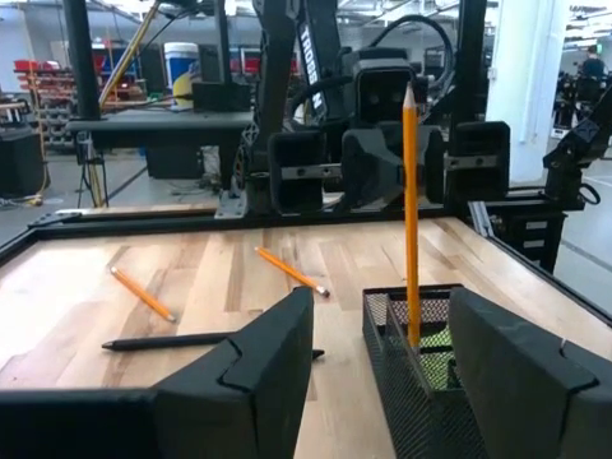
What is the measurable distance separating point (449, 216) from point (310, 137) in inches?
19.65

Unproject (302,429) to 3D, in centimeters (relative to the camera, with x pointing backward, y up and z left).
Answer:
(-28.8, -14.0, 0.2)

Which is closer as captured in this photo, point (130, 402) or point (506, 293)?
point (130, 402)

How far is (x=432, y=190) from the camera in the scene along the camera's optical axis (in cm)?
29.8

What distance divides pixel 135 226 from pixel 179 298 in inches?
9.77

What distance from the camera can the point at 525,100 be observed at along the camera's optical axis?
3093 mm

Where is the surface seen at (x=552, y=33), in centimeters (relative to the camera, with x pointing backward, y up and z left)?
(-295.4, 148.6, -186.8)

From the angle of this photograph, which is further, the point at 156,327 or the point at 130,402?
the point at 156,327

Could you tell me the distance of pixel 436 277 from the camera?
1.699ft

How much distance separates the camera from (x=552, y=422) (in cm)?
5.9

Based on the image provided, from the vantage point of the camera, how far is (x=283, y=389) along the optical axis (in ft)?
0.242

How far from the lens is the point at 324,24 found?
44.9 centimetres

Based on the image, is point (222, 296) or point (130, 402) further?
point (222, 296)

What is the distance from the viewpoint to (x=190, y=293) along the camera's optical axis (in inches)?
19.16

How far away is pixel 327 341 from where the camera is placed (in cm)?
37.9

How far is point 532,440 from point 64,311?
1.563 feet

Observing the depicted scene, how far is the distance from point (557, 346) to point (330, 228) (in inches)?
24.36

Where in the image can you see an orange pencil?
(412, 217)
